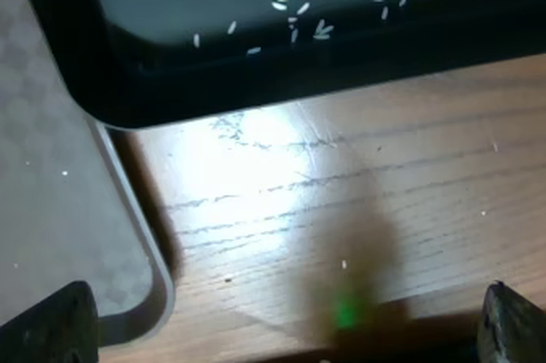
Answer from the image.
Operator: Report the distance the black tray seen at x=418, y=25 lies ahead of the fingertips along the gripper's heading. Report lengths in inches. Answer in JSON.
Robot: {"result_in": 6.5}
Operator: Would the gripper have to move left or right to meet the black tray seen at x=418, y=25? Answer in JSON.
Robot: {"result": "right"}
